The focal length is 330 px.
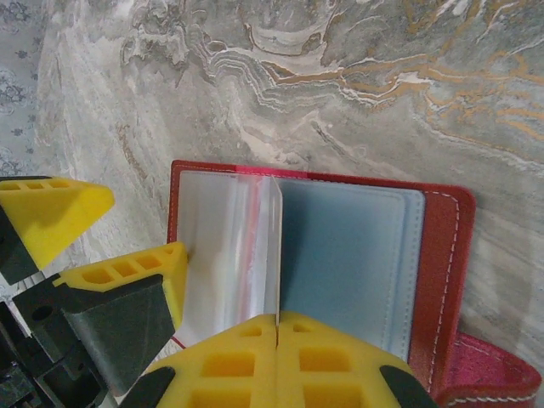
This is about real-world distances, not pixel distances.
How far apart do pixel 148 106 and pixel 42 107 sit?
1.040ft

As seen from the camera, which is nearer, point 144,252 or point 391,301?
point 391,301

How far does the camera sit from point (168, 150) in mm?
210

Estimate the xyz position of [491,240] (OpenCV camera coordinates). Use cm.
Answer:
(5.9, 1.0, 8.9)

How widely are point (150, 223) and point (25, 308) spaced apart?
116 mm

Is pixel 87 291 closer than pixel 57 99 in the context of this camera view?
Yes

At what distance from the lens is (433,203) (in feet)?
0.311

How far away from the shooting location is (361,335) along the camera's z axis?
109 millimetres

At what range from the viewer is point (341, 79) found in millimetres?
122

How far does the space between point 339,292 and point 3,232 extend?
0.183m

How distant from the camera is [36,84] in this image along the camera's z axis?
51.3cm

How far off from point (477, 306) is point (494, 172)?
3.7 centimetres

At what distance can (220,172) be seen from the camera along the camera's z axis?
0.164 meters

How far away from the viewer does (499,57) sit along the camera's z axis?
0.087m

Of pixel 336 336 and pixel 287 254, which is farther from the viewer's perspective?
pixel 287 254

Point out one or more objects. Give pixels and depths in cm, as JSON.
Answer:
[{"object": "card holder", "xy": [442, 255], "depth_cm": 9.4}]

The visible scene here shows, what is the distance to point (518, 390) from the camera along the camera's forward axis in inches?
3.28

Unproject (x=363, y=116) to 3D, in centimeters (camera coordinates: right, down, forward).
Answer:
(3.1, -3.1, 11.5)
